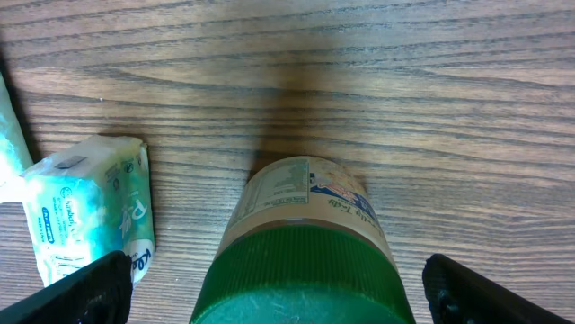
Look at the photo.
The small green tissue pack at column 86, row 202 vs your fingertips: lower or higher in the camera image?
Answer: In the camera image, the small green tissue pack at column 86, row 202 appears higher than the fingertips.
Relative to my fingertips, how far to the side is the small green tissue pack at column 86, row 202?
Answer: Lining my fingers up with the small green tissue pack at column 86, row 202 takes a sideways move of 2.8 in to the left.
